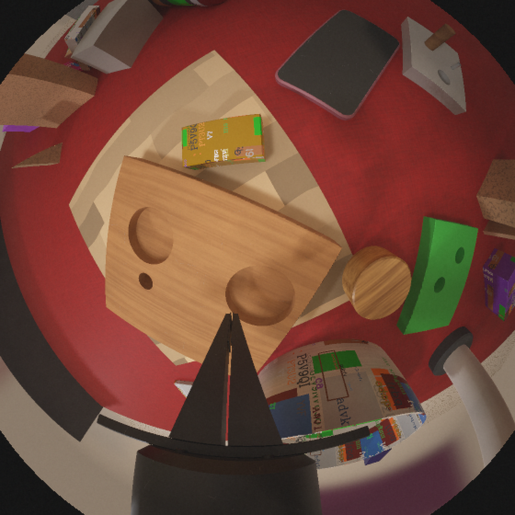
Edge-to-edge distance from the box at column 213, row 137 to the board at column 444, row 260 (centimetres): 15.1
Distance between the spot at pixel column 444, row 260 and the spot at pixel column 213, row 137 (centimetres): 22.3
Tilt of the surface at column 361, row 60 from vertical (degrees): 90
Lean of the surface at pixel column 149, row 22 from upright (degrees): 0
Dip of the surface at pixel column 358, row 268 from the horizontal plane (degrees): 90
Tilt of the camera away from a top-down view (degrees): 20
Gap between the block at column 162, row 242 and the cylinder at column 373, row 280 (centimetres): 2.1
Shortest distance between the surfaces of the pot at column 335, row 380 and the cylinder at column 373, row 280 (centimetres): 4.4
